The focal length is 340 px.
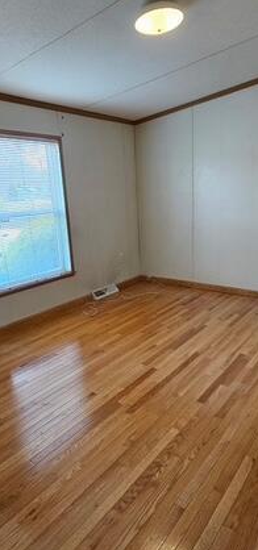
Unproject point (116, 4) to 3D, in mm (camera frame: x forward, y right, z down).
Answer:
(2137, -67, -1602)

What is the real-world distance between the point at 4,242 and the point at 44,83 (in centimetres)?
148

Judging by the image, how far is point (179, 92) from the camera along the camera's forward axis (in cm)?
386

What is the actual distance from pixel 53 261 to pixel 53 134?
1.34 m

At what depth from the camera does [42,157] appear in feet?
12.2

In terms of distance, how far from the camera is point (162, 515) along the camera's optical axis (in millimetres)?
1383

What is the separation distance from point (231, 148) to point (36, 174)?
2213 mm

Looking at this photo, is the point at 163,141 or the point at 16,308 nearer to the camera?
the point at 16,308

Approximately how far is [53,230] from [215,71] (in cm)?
230

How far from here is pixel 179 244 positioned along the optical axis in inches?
186

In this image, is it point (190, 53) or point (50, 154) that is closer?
point (190, 53)

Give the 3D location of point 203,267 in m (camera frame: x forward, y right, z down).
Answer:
(4.53, 1.00, -0.09)

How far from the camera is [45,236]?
12.5ft

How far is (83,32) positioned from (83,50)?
0.86 ft

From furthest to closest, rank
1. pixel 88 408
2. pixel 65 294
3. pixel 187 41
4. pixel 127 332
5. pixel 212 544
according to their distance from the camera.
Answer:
pixel 65 294 > pixel 127 332 > pixel 187 41 > pixel 88 408 > pixel 212 544

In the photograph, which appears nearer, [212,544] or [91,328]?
[212,544]

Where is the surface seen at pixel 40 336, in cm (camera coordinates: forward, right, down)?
(343, -87, 61)

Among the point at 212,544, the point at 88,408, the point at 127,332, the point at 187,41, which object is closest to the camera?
the point at 212,544

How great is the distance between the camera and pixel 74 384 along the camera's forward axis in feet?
8.08

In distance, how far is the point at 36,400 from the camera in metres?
2.32

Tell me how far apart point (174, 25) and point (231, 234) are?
94.9 inches

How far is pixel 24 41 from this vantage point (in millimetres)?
2434

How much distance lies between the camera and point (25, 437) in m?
1.95
